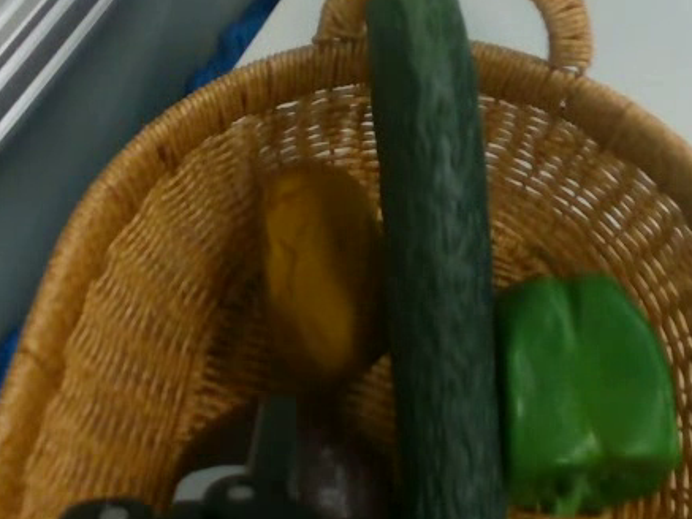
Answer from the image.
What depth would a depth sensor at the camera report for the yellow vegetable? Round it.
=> 35cm.
